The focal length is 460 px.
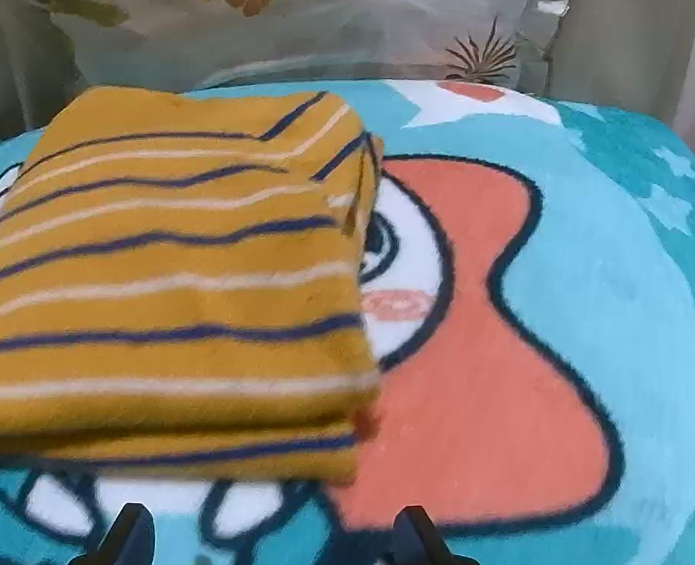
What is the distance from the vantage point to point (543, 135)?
35.4 cm

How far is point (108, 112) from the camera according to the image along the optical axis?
28.2 centimetres

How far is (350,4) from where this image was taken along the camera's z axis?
13.36 inches

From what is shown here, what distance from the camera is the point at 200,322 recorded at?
0.165 m

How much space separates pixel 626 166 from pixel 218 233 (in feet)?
1.169

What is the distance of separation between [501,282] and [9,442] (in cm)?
26.0

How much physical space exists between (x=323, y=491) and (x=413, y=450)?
42 mm

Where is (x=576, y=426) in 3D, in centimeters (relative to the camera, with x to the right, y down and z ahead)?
(11.2, 6.1, 19.6)

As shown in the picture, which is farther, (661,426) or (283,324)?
(661,426)

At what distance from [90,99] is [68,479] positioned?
283mm

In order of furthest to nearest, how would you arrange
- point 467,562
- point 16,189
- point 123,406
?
point 16,189, point 123,406, point 467,562

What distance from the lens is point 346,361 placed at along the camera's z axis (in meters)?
0.159

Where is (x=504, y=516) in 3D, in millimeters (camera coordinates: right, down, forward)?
(69, 92, 167)

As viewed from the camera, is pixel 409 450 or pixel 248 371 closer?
pixel 248 371

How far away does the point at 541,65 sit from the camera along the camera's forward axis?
419mm

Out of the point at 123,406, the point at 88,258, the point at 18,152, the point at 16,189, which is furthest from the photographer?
the point at 18,152

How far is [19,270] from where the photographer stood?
174mm

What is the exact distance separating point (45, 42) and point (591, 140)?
51.9cm

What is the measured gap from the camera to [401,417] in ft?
0.640

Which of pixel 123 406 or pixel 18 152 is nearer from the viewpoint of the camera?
pixel 123 406

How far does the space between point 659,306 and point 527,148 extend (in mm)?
154

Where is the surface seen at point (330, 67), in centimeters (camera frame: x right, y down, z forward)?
(-0.8, -19.8, 39.1)

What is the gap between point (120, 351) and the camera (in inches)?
6.17
